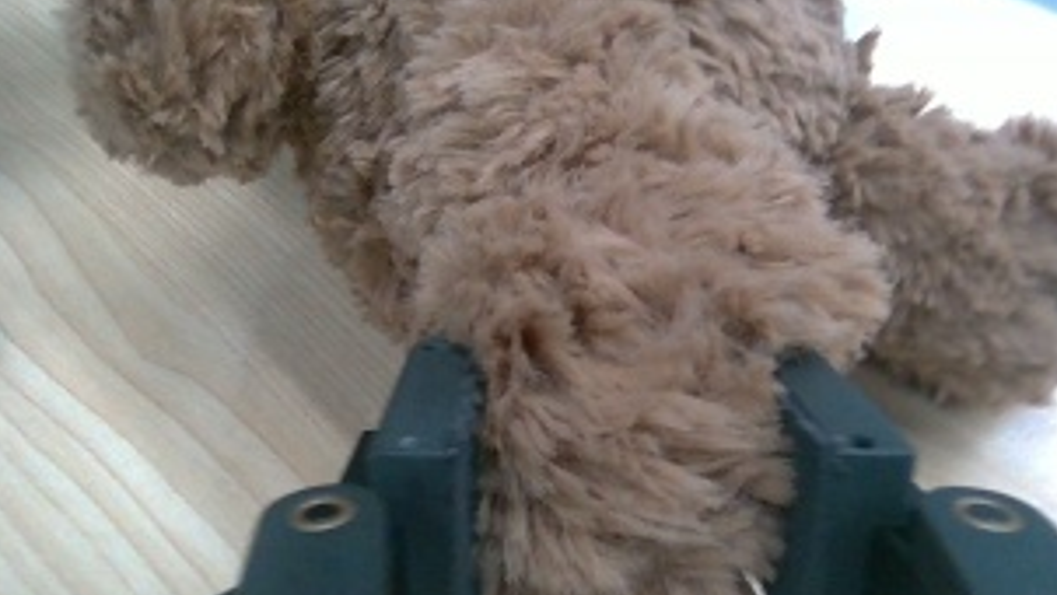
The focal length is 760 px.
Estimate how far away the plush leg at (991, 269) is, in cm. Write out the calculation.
Physical size ≈ 6.5 cm
Endpoints: (968, 400), (1019, 121)
Size in pixels = √((1019 − 968)² + (400 − 121)²) = 284 px
Depth = focal length × physical size / size in pixels = 760 × 6.5 / 284 = 17.4 cm
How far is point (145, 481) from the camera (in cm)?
18.5
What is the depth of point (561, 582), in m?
0.08
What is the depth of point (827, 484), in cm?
7.2
